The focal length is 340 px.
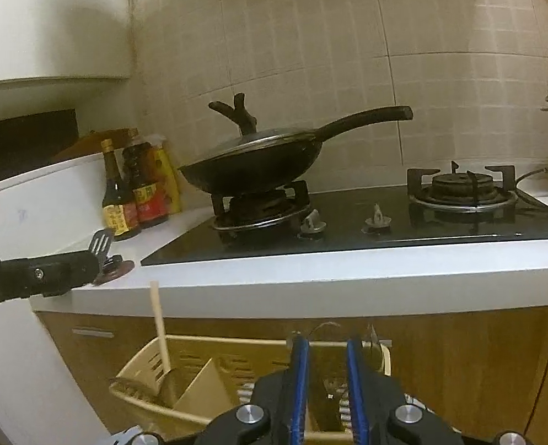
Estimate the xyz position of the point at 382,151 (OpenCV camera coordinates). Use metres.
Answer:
(0.286, -0.198, 0.876)

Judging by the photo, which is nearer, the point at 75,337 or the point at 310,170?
the point at 75,337

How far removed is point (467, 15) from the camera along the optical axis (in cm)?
68.5

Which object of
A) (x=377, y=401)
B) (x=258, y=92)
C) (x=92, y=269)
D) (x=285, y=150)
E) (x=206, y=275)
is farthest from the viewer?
(x=258, y=92)

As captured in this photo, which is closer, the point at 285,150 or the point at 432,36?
the point at 285,150

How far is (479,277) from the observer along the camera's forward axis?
1.021 feet

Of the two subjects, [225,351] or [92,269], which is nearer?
[92,269]

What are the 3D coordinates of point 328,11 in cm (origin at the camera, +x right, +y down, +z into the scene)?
(12.4, -59.7, 81.1)

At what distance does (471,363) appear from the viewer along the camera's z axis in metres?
0.359

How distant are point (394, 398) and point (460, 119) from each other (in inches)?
35.31

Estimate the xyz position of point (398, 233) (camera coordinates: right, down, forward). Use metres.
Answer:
(0.174, 0.014, 0.456)

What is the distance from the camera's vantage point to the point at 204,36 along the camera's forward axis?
941 millimetres

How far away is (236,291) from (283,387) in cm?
33.5

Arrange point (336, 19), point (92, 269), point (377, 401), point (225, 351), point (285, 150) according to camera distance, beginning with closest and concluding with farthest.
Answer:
point (377, 401)
point (92, 269)
point (225, 351)
point (285, 150)
point (336, 19)

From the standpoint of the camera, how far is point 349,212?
0.627 metres

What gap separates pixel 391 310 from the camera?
35.6 cm

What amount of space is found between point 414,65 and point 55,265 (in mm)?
902

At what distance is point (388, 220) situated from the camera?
18.71 inches

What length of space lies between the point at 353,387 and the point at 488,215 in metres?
0.501

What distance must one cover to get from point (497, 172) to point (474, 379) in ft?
1.341

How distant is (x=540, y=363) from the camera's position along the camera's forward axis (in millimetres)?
325

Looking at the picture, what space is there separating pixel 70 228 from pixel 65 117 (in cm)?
60.7

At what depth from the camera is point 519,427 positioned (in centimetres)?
35.9
